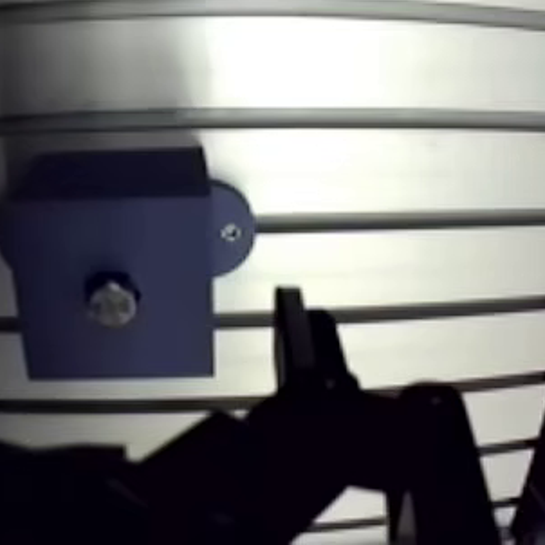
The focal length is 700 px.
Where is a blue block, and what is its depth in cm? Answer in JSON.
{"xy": [152, 255], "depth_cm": 24.7}
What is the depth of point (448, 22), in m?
0.30
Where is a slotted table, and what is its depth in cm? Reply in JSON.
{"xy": [405, 67], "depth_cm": 30.0}
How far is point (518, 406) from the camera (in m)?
0.37
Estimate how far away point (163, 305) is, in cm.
25.4
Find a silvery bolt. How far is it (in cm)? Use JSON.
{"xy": [110, 296], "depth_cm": 24.2}
